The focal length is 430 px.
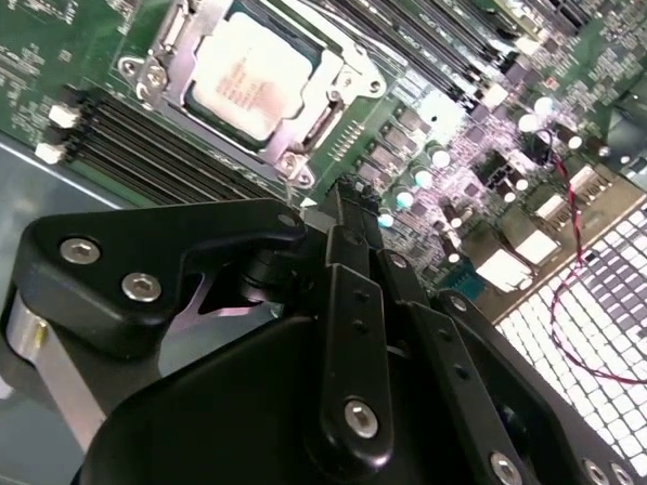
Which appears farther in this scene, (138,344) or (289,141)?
(289,141)

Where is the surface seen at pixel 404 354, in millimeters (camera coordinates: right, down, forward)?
(17, 24, 93)

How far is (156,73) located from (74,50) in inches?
1.50

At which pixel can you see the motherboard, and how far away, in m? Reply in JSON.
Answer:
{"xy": [480, 153], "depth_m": 0.209}

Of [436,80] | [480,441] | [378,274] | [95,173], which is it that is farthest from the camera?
[95,173]

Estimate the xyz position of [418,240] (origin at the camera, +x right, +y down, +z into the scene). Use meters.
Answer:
(0.052, -0.001, 0.236)

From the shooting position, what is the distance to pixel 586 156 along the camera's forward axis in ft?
0.666

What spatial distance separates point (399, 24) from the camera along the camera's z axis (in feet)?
0.581

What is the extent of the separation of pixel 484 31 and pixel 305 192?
0.107 m

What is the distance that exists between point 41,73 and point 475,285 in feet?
0.782

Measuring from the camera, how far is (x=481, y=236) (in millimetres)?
226

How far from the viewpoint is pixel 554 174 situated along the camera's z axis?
213mm

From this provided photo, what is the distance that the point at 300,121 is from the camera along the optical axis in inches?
7.64

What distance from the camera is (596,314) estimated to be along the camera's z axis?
0.177 m

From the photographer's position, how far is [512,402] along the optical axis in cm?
9.6

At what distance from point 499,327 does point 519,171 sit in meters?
0.078

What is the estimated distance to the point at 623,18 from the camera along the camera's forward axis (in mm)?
179
